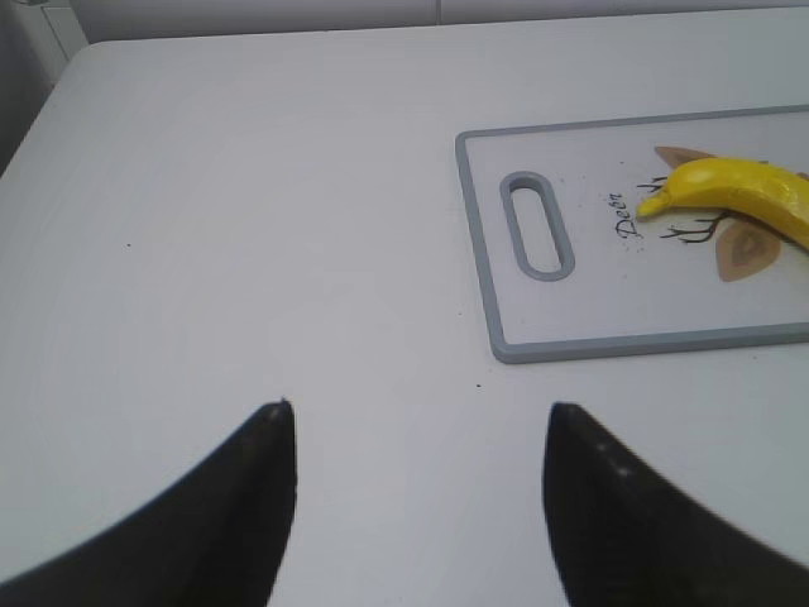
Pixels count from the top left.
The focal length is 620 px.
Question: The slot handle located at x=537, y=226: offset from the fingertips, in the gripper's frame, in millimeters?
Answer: right 93 millimeters / down 49 millimeters / forward 348 millimeters

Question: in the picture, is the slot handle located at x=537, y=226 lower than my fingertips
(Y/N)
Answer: N

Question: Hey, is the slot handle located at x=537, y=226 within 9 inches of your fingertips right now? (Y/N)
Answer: N

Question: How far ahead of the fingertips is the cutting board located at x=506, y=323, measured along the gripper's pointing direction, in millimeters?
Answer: 271 millimeters

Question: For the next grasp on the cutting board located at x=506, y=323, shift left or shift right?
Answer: right

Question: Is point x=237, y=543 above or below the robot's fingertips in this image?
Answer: below

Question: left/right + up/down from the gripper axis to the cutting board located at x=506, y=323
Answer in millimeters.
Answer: right 61 millimeters / down 93 millimeters

